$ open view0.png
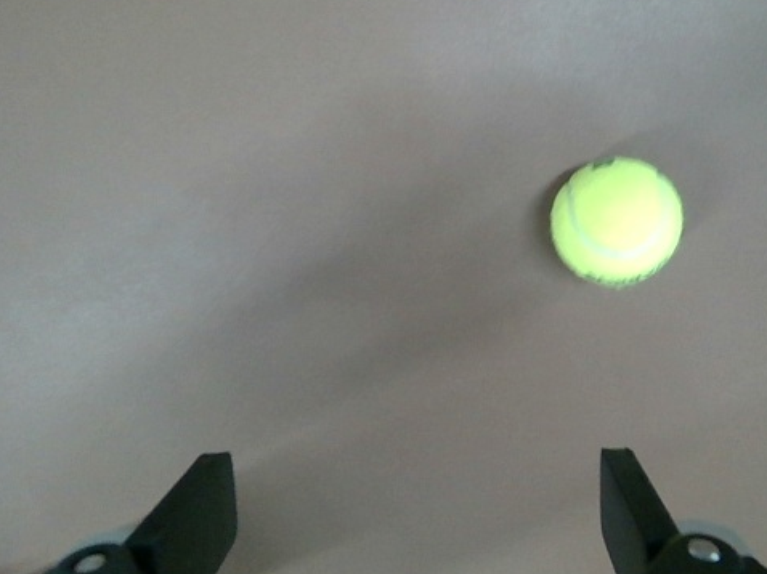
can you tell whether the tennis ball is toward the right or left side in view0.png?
Right.
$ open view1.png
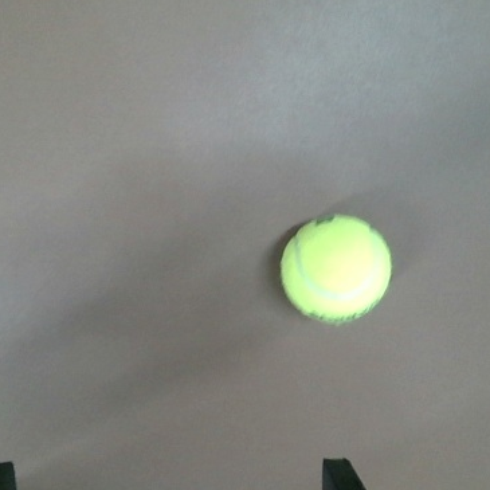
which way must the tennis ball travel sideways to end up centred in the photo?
Left.
